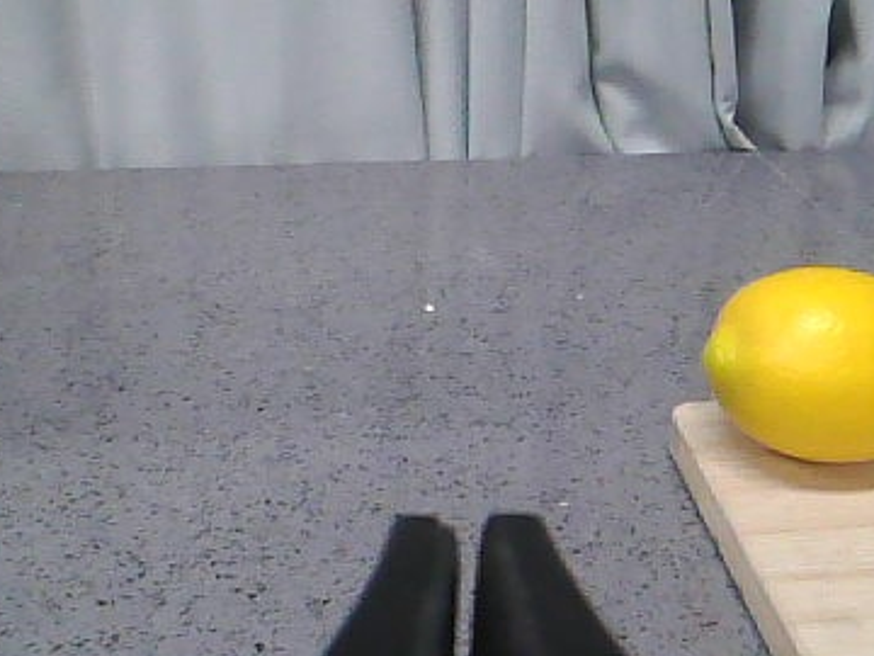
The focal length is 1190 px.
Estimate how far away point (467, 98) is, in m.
0.73
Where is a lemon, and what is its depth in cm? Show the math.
Location: (838, 368)
Edge pixels: (832, 268), (832, 460)
Apparent size = 460 − 268 = 192 px
Real size ≈ 6.1 cm
Depth = focal length × real size / apparent size = 1190 × 6.1 / 192 = 37.8 cm
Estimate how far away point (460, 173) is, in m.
0.71
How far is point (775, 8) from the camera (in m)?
0.71
